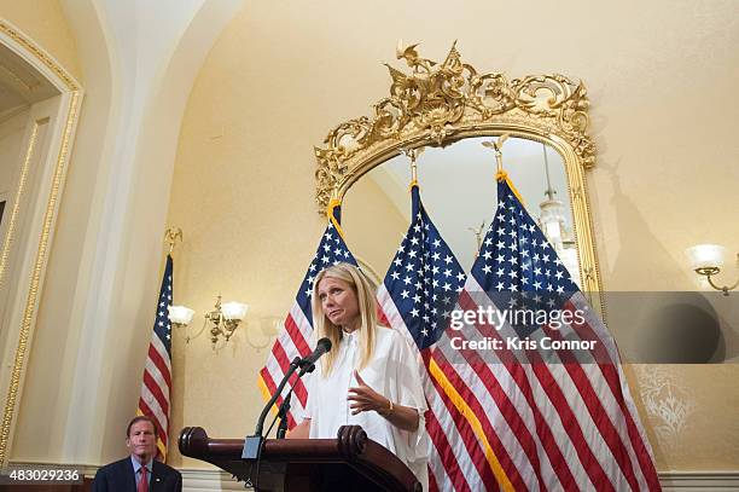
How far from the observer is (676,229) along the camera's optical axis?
3.40m

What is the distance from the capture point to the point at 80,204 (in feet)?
15.5

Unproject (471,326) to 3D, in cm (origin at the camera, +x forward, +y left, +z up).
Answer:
(329, -53, -42)

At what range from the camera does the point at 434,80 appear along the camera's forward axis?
4141 millimetres

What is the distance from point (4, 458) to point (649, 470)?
3713mm

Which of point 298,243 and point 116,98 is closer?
point 298,243

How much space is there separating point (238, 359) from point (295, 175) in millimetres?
1345

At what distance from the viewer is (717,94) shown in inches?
142

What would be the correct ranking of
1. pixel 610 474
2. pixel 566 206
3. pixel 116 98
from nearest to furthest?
pixel 610 474 → pixel 566 206 → pixel 116 98

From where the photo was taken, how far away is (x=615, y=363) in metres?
3.04

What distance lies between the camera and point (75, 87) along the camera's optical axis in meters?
5.03

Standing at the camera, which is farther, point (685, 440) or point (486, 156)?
point (486, 156)

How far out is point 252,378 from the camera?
4.03 m

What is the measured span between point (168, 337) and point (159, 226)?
1.01 meters

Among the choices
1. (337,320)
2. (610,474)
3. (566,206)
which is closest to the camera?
(337,320)

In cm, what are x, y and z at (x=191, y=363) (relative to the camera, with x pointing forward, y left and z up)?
(428, 121, -80)

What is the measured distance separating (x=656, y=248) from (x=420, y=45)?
7.11ft

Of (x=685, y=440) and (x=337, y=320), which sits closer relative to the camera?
(x=337, y=320)

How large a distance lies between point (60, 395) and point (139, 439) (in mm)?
1062

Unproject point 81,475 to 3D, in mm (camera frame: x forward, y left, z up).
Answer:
(3934, 1803, -1436)

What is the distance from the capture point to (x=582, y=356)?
10.2 feet

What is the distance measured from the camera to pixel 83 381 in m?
4.25

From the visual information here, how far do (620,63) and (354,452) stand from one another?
132 inches
